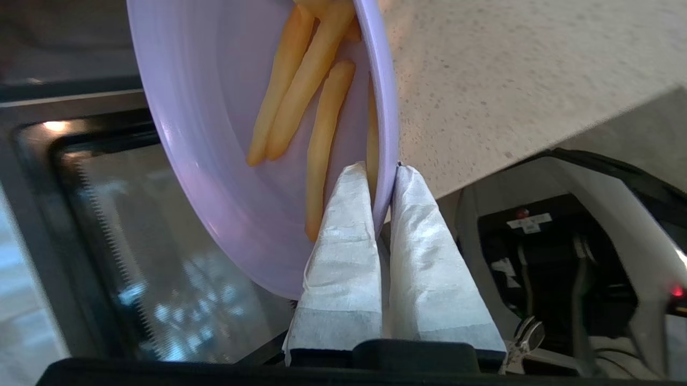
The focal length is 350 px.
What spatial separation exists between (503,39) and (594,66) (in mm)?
57

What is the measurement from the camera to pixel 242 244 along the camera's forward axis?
0.675ft

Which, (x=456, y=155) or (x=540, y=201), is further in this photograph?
(x=540, y=201)

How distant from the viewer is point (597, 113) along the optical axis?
204mm

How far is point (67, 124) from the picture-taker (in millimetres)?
327

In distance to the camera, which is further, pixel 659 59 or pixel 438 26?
pixel 438 26

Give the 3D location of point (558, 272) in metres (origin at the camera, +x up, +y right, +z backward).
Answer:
(-0.190, 0.513, -0.835)

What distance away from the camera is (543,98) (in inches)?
8.72

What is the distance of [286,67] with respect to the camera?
16.3cm

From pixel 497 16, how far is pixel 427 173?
12.9 centimetres

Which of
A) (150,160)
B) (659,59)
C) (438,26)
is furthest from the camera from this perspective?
(150,160)

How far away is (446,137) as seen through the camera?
0.281 meters

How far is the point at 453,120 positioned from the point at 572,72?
0.277 ft

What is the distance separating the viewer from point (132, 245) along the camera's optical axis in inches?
13.70

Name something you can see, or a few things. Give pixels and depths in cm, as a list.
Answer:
- plate [214, 134]: 21.8 cm

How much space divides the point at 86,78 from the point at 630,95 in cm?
45.0

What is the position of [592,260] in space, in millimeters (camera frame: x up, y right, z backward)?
(-148, 548, -767)

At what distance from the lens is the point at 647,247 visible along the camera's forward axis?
674 millimetres
